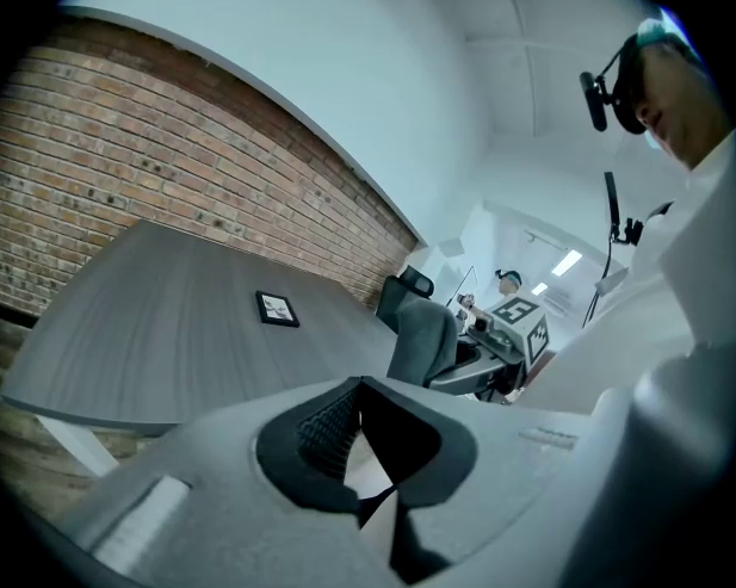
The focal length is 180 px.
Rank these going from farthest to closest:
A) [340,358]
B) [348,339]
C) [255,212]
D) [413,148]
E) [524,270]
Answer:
[524,270], [413,148], [255,212], [348,339], [340,358]

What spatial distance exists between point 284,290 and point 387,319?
976mm

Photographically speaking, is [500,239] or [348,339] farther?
[500,239]

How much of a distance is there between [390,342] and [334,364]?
0.427 m

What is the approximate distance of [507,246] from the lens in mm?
3351

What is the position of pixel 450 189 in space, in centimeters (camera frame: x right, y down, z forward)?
(75.2, -95.4, 142.1)

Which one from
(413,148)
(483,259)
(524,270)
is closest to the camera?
(413,148)

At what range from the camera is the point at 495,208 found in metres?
1.498

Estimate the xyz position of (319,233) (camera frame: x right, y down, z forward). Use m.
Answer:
(-0.297, -0.372, 1.042)

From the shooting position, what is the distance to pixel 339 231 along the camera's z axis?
112.9cm

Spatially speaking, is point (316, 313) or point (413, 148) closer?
point (316, 313)

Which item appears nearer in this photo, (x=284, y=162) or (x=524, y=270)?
(x=284, y=162)

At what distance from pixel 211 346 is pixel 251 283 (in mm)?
365

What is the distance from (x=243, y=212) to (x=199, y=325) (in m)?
0.649

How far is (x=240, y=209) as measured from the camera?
2.284ft

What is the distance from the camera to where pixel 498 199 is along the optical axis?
4.539ft

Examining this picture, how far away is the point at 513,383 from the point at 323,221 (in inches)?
43.36

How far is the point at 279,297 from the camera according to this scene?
615 mm

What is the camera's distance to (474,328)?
26.7 centimetres

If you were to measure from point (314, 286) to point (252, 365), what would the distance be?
0.660 metres

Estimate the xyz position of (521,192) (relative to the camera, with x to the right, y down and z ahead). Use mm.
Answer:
(1463, -956, 1268)

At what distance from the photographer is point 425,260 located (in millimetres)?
1675

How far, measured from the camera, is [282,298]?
61.7 cm
